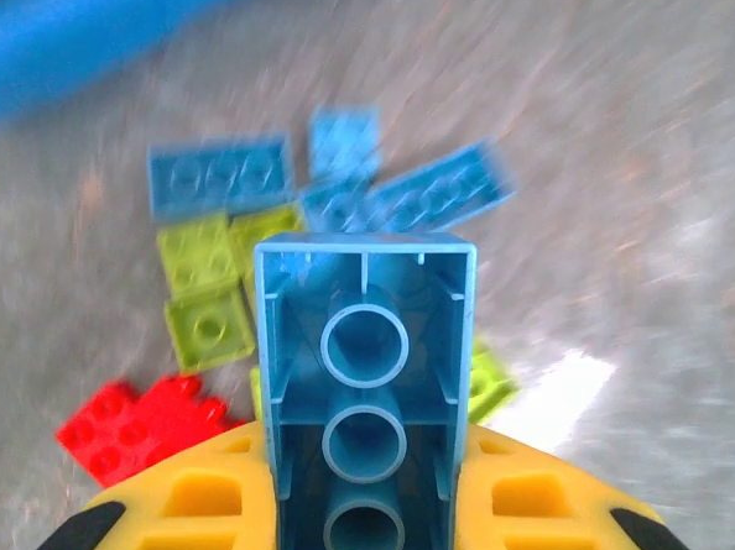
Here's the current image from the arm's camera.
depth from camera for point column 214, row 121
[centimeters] Estimated at 25 cm.
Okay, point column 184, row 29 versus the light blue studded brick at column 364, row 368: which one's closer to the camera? The light blue studded brick at column 364, row 368 is closer to the camera.
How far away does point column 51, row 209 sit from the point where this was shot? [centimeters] Roughly 23 cm.
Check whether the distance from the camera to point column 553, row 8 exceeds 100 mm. Yes.
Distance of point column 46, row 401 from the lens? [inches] Roughly 9 in from the viewpoint.
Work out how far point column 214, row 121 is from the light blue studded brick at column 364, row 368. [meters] Just about 0.21 m.
